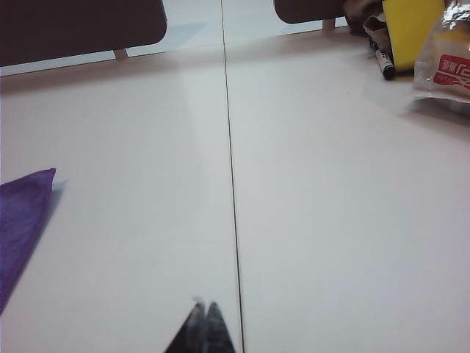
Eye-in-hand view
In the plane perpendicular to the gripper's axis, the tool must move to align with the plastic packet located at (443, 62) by 8.3 inches right and 0.0 inches up.
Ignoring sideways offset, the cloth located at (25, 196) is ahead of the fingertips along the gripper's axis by 8.2 inches.
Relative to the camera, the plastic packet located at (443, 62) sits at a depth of 13.5 inches.
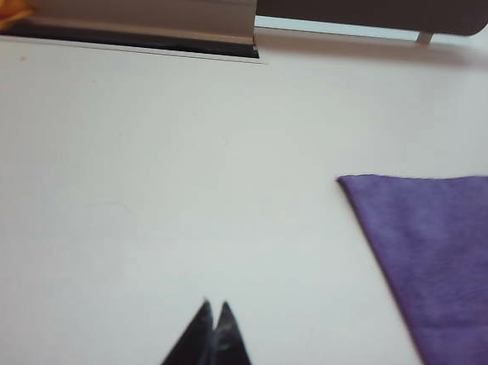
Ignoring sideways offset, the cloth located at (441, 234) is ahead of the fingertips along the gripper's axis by 6.7 inches.
